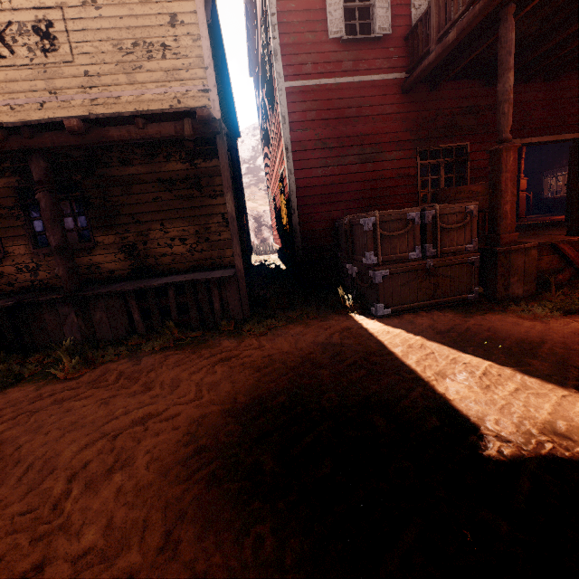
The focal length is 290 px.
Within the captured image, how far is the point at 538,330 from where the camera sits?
3.87 meters

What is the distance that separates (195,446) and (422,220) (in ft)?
16.0

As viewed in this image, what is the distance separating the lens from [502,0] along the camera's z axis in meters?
4.43

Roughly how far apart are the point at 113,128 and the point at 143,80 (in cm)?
267

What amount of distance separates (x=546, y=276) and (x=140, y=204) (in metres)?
8.31

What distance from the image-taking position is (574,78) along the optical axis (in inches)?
292

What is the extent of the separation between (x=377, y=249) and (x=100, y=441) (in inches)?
176

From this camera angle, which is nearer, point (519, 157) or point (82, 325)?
point (82, 325)

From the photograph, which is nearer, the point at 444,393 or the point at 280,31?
the point at 444,393

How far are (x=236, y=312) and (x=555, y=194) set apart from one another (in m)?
20.2

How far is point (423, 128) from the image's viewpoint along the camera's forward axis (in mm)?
7258

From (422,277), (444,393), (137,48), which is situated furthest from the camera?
(137,48)

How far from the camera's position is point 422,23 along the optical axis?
20.5 feet

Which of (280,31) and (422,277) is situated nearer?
(422,277)

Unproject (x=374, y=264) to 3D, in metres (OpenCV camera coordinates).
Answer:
(1.47, -0.43, 5.04)

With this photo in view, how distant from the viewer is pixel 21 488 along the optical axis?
7.18ft

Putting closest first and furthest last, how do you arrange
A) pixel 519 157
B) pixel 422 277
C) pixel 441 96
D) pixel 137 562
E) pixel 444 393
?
1. pixel 137 562
2. pixel 444 393
3. pixel 422 277
4. pixel 441 96
5. pixel 519 157

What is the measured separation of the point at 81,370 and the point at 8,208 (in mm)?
5084

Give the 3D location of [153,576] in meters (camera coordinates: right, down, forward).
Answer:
(-0.71, 1.50, 1.51)

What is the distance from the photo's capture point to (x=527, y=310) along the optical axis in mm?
4570

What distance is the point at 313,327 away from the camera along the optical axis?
16.3 feet

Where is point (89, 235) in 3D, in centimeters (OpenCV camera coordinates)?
(-484, -130, 699)

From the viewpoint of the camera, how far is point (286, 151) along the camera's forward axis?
701 cm
